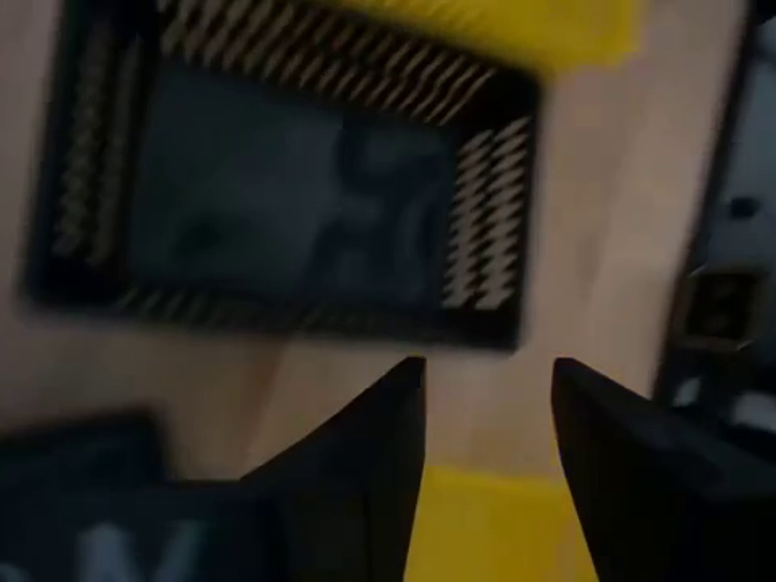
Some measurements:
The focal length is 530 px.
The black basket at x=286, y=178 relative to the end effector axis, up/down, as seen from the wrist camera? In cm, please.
2.7cm up.
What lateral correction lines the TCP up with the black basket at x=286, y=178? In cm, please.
7.9cm to the left.
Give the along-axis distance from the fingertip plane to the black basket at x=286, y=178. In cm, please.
Approximately 12.5cm.
